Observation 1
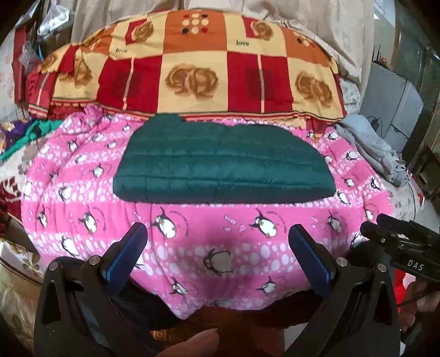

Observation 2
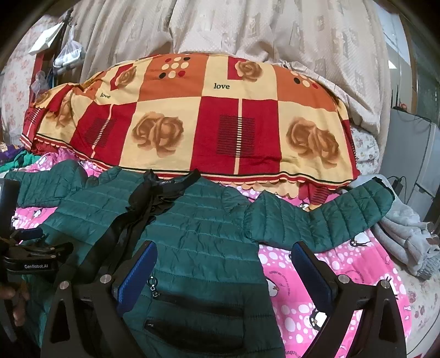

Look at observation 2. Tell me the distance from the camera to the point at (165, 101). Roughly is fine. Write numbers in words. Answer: Five hundred twenty-five millimetres.
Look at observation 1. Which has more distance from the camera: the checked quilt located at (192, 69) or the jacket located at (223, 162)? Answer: The checked quilt.
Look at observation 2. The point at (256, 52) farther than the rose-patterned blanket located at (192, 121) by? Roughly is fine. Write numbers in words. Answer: One hundred eighteen millimetres.
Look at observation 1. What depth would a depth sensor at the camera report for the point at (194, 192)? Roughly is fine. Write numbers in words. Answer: Two hundred eighty-eight millimetres.
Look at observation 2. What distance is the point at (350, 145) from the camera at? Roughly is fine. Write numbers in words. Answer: Four hundred forty-four millimetres.
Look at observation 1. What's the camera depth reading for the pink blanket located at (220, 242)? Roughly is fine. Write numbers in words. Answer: Two hundred eighty-seven millimetres.
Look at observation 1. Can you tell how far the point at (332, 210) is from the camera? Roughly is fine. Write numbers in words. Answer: Three hundred forty-seven millimetres.
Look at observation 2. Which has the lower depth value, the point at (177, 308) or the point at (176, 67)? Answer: The point at (177, 308).
